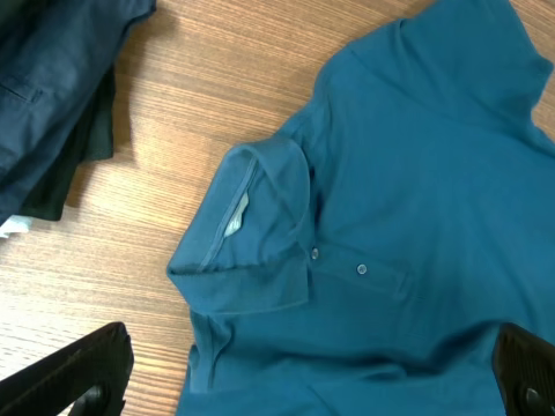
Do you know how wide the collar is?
126 mm.
